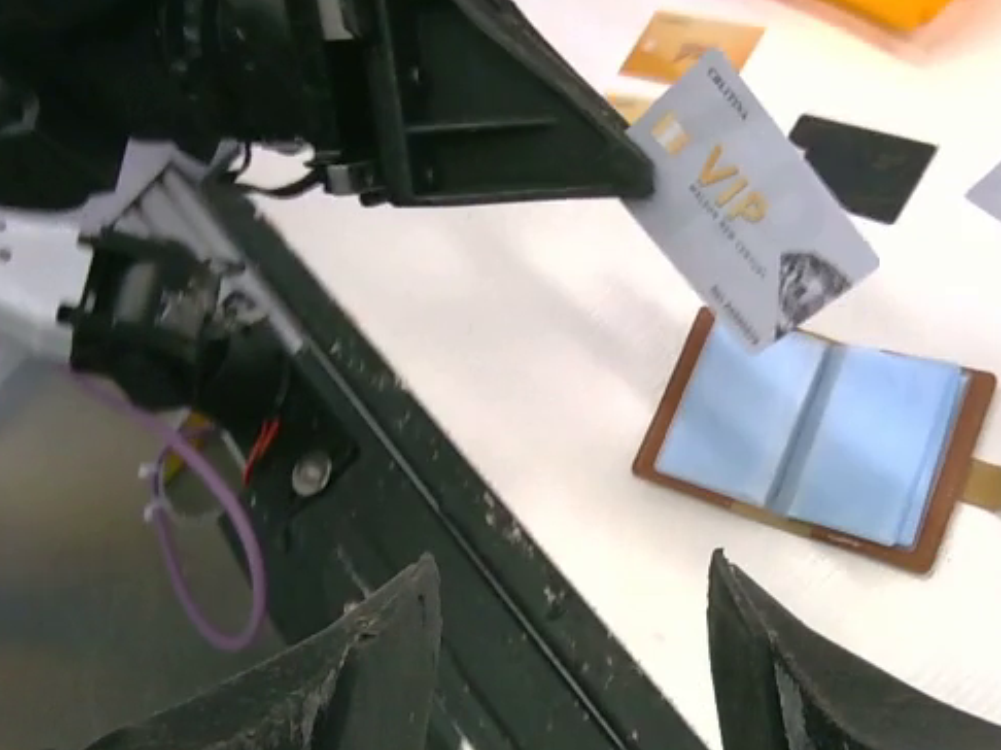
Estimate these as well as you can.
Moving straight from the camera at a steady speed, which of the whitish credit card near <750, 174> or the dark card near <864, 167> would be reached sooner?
The whitish credit card

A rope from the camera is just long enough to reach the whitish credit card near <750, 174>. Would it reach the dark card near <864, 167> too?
No

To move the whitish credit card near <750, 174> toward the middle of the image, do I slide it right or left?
Left

